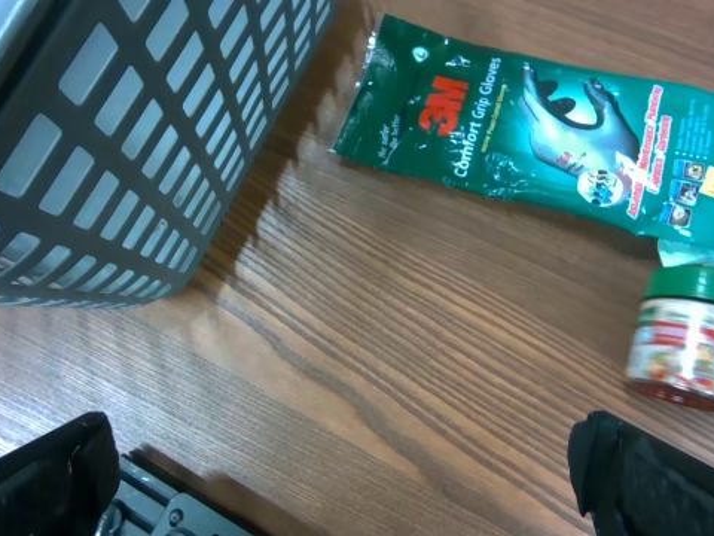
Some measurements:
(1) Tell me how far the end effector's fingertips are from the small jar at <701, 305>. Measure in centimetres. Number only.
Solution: 30.9
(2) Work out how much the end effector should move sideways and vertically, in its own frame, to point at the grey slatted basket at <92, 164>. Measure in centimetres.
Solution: left by 9.9 / up by 2.7
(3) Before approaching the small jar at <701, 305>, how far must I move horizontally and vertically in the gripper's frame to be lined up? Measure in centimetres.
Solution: right by 22.5 / down by 8.3
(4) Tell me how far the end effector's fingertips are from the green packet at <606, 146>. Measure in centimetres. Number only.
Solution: 35.9
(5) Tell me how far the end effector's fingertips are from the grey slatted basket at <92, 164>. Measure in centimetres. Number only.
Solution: 15.3
